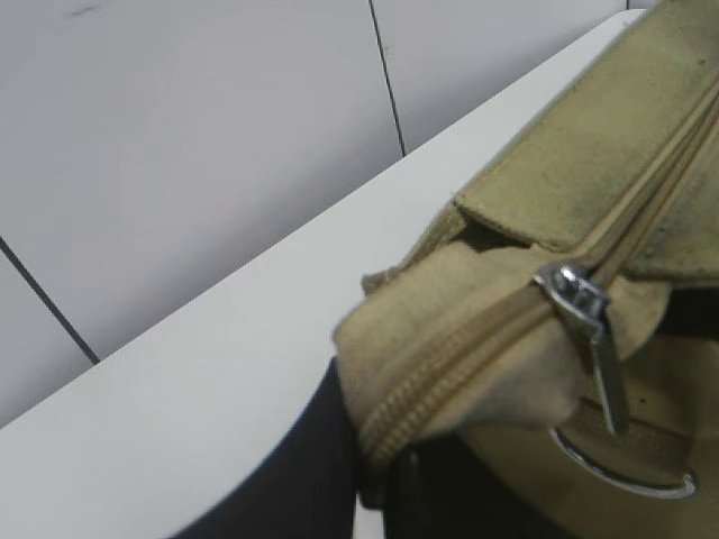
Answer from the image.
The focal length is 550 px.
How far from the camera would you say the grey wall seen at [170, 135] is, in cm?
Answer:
41.9 cm
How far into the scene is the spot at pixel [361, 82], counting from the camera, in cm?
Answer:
52.6 cm
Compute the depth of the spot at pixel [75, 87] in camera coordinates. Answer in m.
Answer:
0.365 m
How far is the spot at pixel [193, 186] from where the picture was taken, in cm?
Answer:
44.7 cm
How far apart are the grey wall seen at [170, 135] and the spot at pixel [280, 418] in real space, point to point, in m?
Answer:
0.225 m
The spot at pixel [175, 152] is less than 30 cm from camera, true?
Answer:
nope
